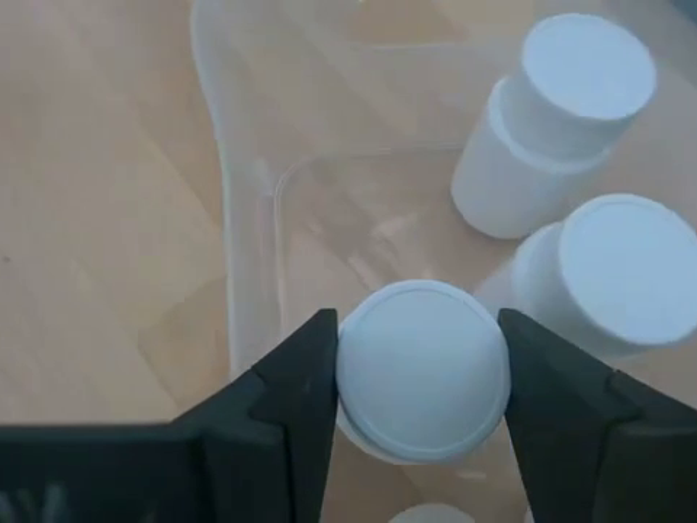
### Next: the basket seen at column 247, row 218 or the bottle seen at column 423, row 369, which is closer to the camera? Tell me briefly.
The bottle.

### In this photo, does the spot at pixel column 311, row 38 lie less than 8.7 cm from the point the shot was taken from?
No

### Find the depth of the spot at pixel column 282, row 154. Measure in cm. Tell me briefly.
It's 19.2 cm away.

